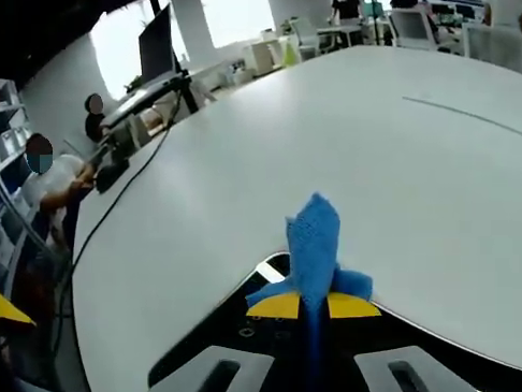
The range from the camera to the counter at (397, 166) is 19.1 cm.
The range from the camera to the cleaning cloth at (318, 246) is 11.2 cm.
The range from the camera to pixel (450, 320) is 8.3 cm.
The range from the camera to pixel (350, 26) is 277.3 cm.
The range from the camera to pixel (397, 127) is 23.8 cm.
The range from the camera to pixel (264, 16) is 389.1 cm.
